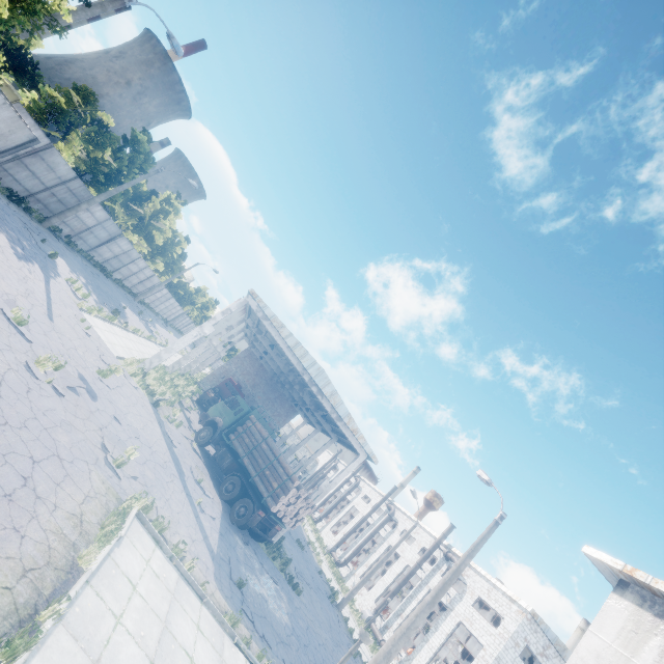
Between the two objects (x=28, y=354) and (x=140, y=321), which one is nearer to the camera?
(x=28, y=354)

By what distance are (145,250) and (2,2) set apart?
1559 inches

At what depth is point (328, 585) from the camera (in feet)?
94.3

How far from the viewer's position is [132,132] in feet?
89.1

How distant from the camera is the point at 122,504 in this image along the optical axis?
841cm

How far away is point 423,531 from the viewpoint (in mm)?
39031

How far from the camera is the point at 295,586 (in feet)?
58.6

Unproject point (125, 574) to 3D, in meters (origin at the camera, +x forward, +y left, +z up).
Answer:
(7.05, 4.39, -5.14)

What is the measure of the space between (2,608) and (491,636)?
108 ft

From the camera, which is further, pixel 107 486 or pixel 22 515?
pixel 107 486

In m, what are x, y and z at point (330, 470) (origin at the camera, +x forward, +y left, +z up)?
(68.88, 0.32, -28.73)

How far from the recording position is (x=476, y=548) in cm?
1191

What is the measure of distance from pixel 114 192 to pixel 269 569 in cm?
2617

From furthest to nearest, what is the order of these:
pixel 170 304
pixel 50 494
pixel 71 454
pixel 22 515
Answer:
pixel 170 304, pixel 71 454, pixel 50 494, pixel 22 515

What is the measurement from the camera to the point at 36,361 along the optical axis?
944cm

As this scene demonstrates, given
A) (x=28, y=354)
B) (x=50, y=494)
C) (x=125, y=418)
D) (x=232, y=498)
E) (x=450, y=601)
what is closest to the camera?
(x=50, y=494)

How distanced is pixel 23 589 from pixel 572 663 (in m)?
9.58

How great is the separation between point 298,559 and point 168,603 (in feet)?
65.4

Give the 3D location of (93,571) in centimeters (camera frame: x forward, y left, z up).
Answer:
(634, 454, -456)

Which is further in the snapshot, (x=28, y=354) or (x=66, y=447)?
(x=28, y=354)

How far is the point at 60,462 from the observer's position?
7.61 meters

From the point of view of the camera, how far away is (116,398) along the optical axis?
13.4 meters

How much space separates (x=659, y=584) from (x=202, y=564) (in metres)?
11.4
